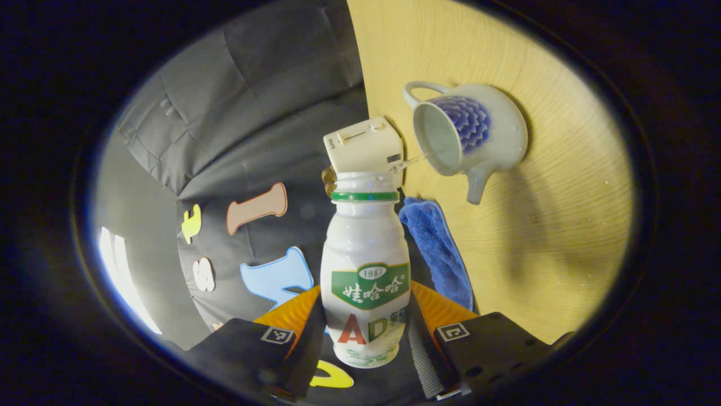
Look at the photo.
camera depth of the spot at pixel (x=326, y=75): 0.50 meters
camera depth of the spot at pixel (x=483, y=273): 0.26 meters
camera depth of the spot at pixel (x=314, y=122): 0.65 meters
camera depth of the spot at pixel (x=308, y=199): 0.64 meters
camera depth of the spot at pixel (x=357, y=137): 0.39 meters
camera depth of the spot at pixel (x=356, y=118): 0.67 meters
